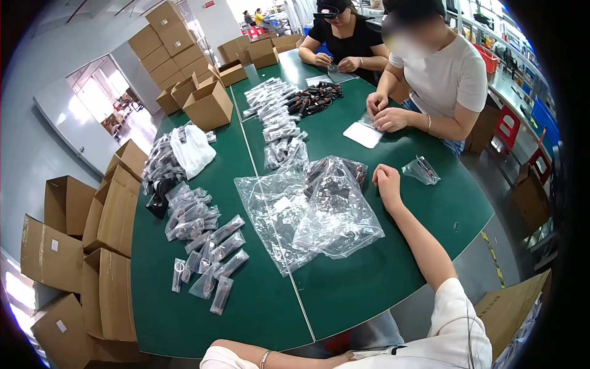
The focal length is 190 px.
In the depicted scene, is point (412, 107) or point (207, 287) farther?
point (412, 107)

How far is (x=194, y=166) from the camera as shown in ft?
2.076

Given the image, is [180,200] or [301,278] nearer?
[301,278]

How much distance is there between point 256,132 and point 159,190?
0.424 m

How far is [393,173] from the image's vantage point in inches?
14.35

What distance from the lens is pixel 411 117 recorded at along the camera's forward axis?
17.13 inches

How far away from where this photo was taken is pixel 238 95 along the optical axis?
37.94 inches

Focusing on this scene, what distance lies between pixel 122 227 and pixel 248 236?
4.192 ft

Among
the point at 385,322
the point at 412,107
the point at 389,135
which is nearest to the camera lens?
the point at 385,322

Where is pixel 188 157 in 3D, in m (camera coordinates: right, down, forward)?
(-0.332, -0.119, 0.646)

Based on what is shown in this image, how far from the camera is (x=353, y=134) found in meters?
0.534

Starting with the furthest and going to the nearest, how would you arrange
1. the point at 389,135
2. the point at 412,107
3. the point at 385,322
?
the point at 412,107 → the point at 389,135 → the point at 385,322

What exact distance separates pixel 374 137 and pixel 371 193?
0.201 metres

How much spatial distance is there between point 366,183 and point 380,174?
7.1 cm

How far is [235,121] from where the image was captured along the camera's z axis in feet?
2.546

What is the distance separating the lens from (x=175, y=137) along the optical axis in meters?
0.629

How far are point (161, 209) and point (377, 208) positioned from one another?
2.246 feet

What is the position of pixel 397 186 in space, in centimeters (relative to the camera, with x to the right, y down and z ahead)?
(26.9, -0.4, 36.1)

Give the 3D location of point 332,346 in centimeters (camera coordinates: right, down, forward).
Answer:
(17.4, 49.9, 42.0)

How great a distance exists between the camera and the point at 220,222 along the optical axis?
0.510 meters

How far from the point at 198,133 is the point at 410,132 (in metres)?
0.752

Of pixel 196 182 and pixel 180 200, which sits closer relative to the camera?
pixel 180 200

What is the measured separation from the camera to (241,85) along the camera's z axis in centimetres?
105.0
